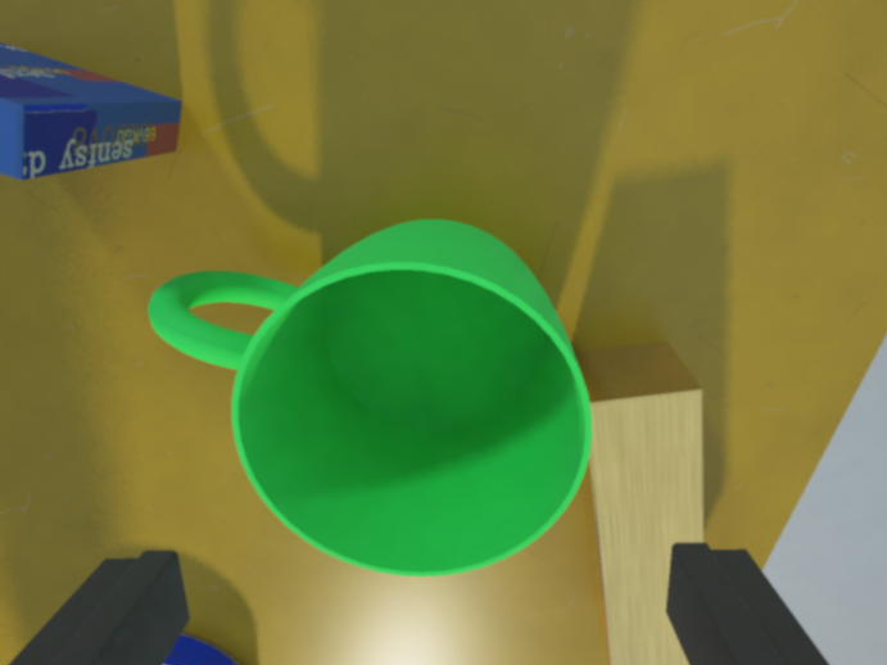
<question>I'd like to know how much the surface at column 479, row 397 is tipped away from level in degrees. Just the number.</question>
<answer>0</answer>
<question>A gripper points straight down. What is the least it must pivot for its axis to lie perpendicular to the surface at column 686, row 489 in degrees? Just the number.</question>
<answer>0</answer>
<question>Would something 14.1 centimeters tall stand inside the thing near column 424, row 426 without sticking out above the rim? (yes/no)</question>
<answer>No</answer>
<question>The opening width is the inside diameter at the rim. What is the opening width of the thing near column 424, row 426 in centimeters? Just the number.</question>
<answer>8.8</answer>
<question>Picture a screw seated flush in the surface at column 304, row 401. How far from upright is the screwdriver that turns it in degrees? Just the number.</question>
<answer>86</answer>
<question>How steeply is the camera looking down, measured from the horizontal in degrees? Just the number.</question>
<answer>68</answer>
